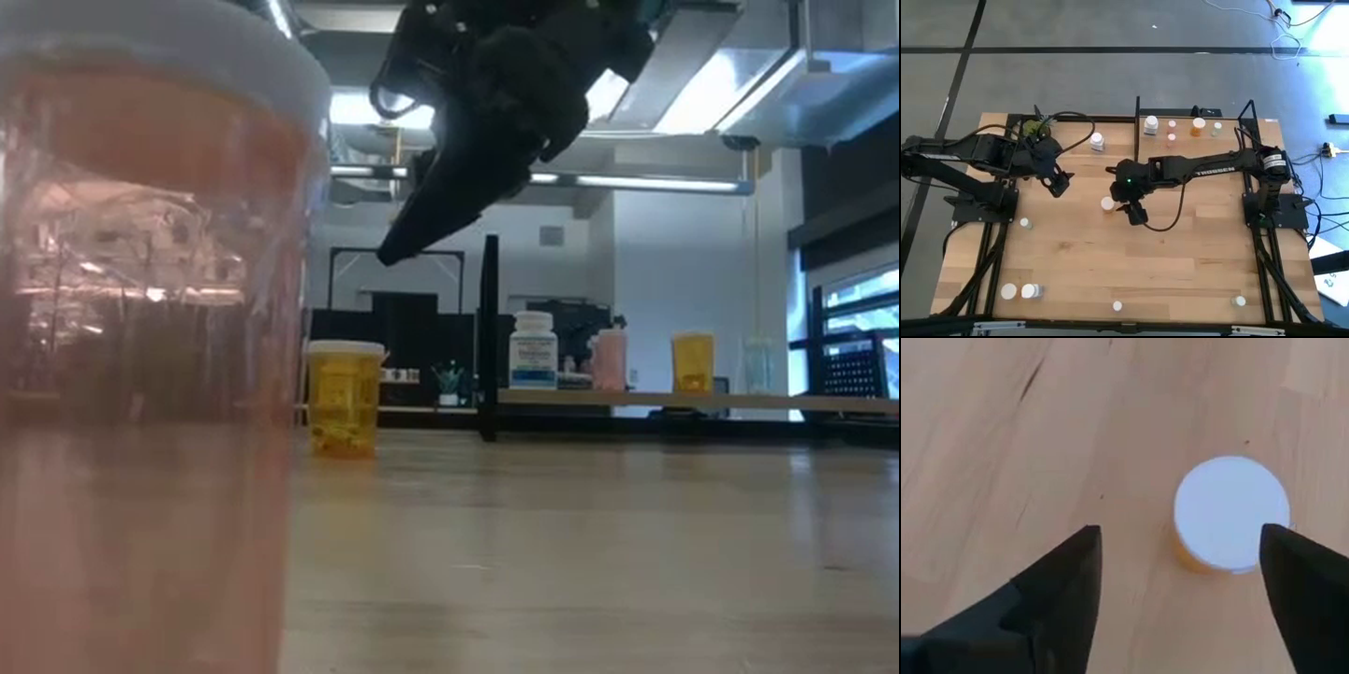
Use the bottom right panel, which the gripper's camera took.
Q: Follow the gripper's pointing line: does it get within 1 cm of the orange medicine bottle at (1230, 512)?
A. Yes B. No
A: B.
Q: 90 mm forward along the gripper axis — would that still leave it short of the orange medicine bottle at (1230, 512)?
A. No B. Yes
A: A.
